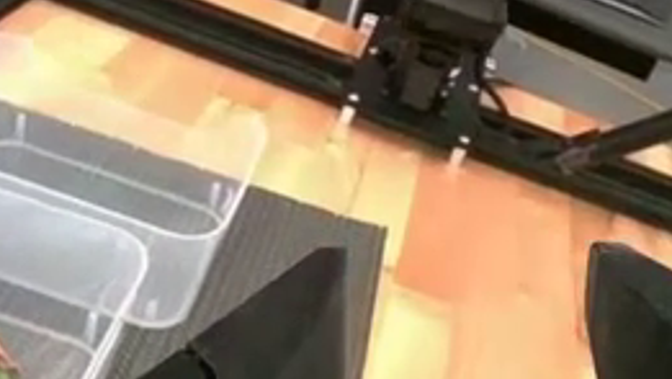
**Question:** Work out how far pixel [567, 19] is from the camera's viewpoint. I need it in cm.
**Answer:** Roughly 100.1 cm.

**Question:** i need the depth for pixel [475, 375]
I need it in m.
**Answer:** Roughly 0.554 m.

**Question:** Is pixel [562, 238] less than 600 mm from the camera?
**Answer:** No.

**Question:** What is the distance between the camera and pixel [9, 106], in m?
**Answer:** The camera is 0.614 m from pixel [9, 106].

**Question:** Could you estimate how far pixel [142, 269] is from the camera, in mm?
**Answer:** I'd estimate 434 mm.

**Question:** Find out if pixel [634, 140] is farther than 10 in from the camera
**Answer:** Yes.

